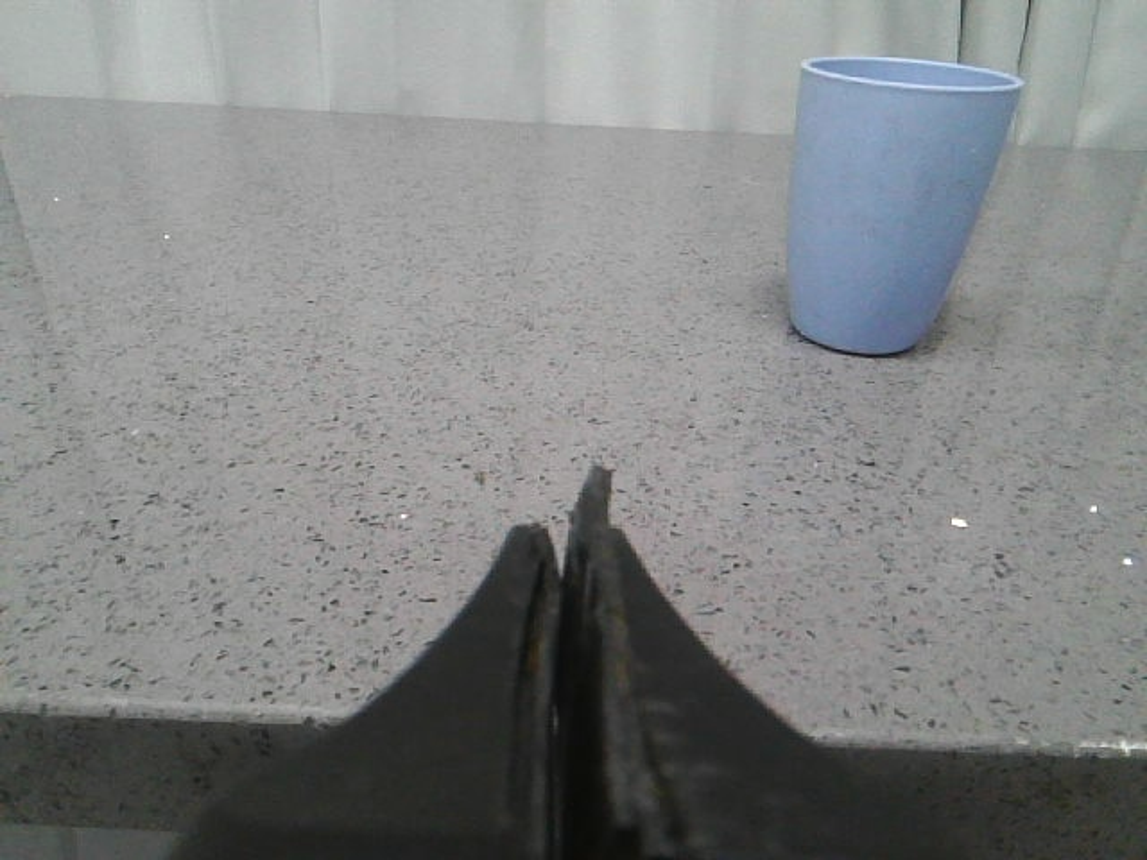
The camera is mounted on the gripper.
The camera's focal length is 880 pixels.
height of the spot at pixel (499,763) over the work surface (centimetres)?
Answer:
~9.5 centimeters
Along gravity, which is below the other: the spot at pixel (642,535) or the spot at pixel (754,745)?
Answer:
the spot at pixel (642,535)
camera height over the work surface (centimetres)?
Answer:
~14.9 centimeters
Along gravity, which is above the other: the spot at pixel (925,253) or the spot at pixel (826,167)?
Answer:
the spot at pixel (826,167)
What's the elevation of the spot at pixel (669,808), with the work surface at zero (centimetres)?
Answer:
~9.5 centimeters
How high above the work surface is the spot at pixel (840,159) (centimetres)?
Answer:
~7.8 centimeters
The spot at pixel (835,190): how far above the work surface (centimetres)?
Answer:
~6.7 centimeters
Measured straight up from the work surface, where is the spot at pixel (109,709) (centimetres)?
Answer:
~0.0 centimeters
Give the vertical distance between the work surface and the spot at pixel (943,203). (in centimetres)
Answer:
~6.6 centimeters
